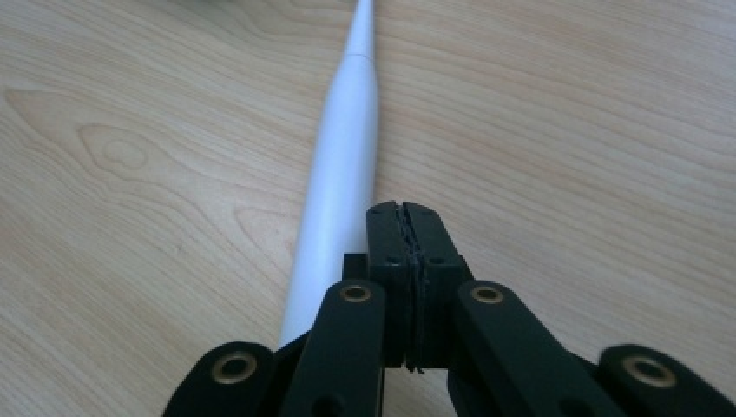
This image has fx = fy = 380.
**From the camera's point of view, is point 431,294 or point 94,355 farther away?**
Point 94,355.

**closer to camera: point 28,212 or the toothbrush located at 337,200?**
The toothbrush located at 337,200.

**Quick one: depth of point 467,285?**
~7.4 cm.

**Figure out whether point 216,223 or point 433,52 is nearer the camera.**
Point 216,223.

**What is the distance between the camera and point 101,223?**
~15.6 cm.

